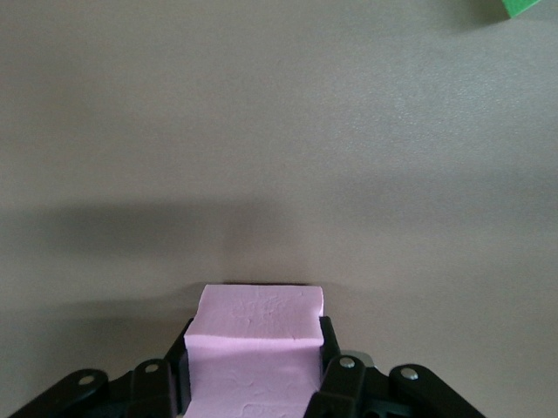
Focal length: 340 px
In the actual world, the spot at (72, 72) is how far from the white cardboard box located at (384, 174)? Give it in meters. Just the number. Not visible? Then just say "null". null
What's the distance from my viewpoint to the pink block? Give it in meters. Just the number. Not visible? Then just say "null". 0.119
